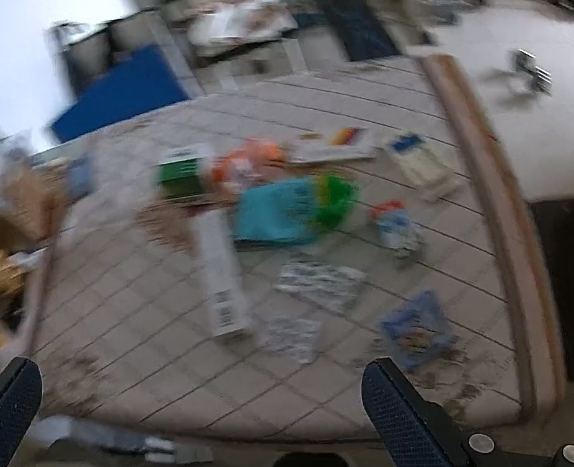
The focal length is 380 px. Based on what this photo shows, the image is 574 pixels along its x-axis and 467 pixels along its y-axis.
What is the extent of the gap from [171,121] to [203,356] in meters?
0.562

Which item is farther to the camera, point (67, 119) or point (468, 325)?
point (67, 119)

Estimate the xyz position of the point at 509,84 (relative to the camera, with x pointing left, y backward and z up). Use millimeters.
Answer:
(-1200, -1649, 763)

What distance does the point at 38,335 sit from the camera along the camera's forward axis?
0.594 meters

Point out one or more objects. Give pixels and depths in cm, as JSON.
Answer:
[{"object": "blister packs", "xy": [288, 333], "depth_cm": 50.3}, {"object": "small carton", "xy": [393, 226], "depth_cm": 54.9}, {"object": "small blue packet", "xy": [418, 326], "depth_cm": 46.7}]

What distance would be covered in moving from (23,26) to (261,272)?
3.861 ft

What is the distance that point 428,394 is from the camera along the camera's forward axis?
0.417 metres

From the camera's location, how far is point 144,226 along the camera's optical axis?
674 millimetres

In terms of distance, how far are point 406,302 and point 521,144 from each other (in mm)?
1395

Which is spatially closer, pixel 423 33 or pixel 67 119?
pixel 67 119

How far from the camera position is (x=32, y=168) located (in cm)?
74.4

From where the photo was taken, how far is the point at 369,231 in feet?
1.833

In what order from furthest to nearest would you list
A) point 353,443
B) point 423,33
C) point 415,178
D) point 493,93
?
point 423,33
point 493,93
point 415,178
point 353,443

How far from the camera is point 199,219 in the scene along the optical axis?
0.622 metres

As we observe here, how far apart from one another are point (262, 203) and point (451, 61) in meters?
0.547

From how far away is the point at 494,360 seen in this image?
418 mm

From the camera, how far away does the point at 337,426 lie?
1.400 ft

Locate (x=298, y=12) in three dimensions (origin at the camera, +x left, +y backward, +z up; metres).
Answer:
(-0.141, -2.184, 1.409)
